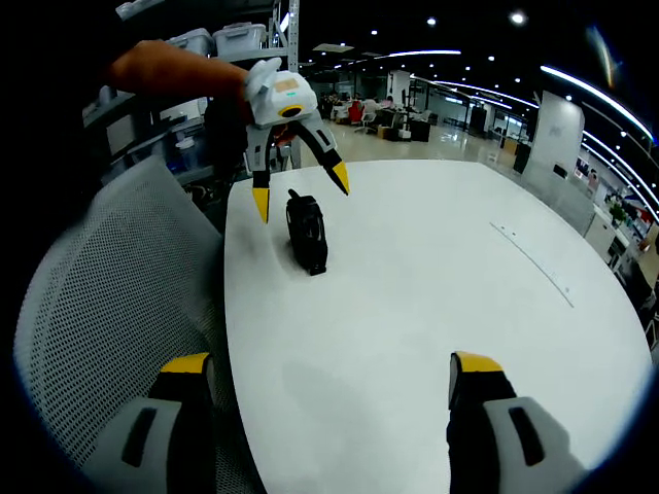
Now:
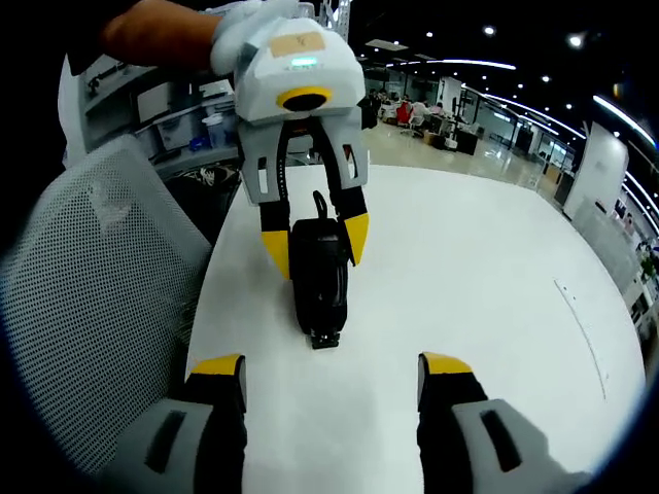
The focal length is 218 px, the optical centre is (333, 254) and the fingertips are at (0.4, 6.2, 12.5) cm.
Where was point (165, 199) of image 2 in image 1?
[186, 203]
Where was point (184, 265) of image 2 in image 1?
[205, 250]
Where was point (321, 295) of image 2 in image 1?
[310, 233]
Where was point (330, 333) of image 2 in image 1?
[319, 263]
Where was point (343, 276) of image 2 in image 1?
[322, 224]
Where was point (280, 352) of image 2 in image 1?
[287, 286]
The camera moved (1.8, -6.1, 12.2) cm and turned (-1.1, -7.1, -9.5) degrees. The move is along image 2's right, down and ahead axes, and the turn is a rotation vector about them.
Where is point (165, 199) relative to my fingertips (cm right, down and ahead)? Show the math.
Same point in image 1: (186, 203)
Lens distortion: too large to triangulate
Estimated depth ≈ 20.4 cm
Right of the camera ≈ -20.8 cm
Down from the camera ≈ -6.9 cm
From the fingertips = (right, down, depth) - fingertips = (-20.8, -6.9, 20.4) - (0.4, 6.2, 12.5) = (-21.2, -13.1, 7.9) cm
Would the fingertips close on that exact spot? no
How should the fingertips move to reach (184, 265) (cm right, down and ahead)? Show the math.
Same point in image 1: (205, 250)
Lens distortion: too large to triangulate
Estimated depth ≈ 22.9 cm
Right of the camera ≈ -18.8 cm
Down from the camera ≈ 1.3 cm
From the fingertips = (right, down, depth) - fingertips = (-18.8, 1.3, 22.9) - (0.4, 6.2, 12.5) = (-19.2, -4.9, 10.4) cm
Would the fingertips close on that exact spot? no
